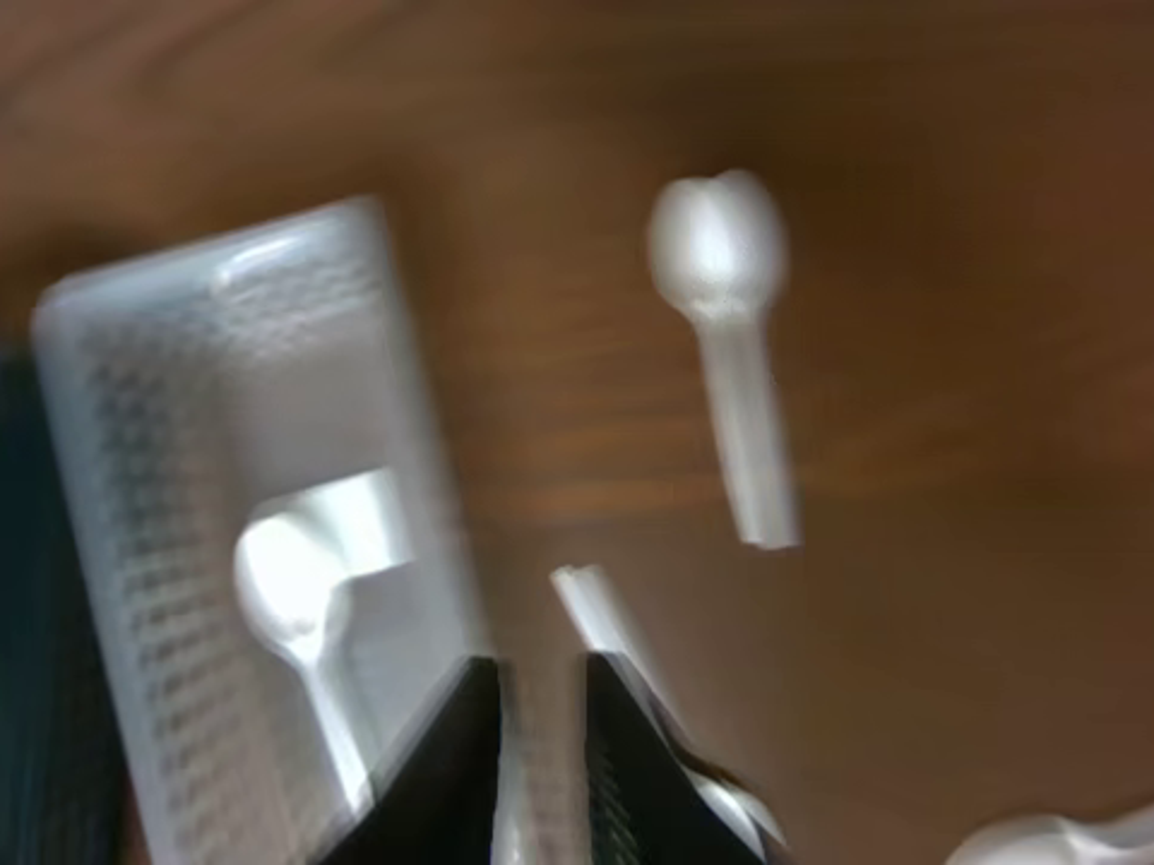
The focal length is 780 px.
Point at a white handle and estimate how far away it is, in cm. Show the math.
Location: (741, 388)
Edge pixels: (730, 322), (769, 549)
Span in the image = sqrt((769 - 730)**2 + (549 - 322)**2) = 230 px
Actual span ~ 10.6 cm
Depth = focal length * actual span / span in the image = 780 * 10.6 / 230 = 35.9 cm
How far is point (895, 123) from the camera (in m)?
0.365
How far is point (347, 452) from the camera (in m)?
0.371
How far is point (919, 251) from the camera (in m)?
0.359
